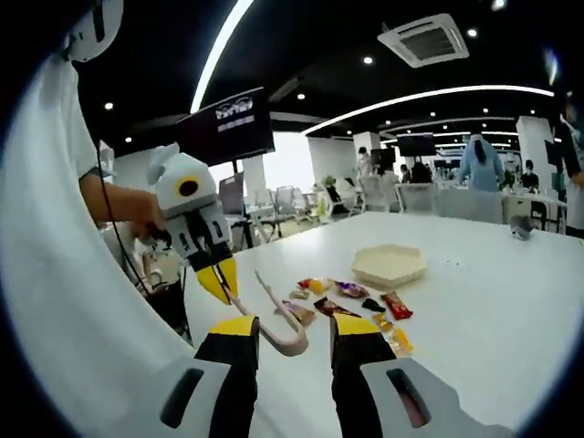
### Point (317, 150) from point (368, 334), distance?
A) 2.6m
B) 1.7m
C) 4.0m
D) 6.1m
D)

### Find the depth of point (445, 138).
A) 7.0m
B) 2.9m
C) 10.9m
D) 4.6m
D)

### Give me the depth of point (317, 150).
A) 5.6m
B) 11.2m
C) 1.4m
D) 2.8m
A)

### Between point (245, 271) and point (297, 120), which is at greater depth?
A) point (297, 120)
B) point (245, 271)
A)

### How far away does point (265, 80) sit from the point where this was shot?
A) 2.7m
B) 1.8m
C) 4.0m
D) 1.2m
A)

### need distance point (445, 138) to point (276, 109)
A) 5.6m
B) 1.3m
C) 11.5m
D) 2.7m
A)

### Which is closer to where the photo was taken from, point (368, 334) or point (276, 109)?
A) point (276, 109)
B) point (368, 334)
B)

